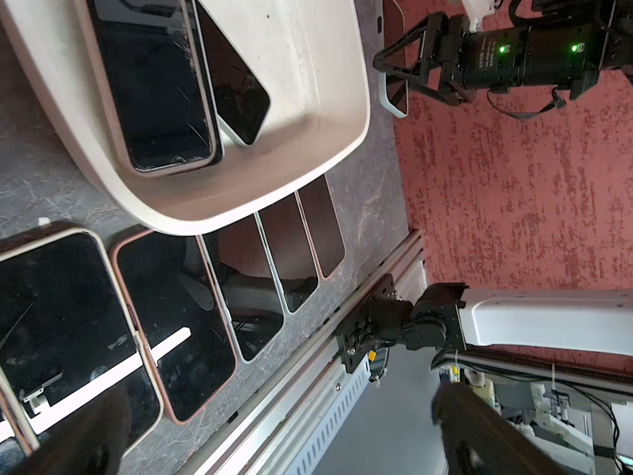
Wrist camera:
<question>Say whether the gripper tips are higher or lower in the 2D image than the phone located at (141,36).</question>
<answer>lower</answer>
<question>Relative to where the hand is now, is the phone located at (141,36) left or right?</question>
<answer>left</answer>
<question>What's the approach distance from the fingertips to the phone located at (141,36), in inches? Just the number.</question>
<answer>8.0</answer>
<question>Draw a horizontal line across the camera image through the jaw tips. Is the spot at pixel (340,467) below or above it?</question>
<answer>below</answer>
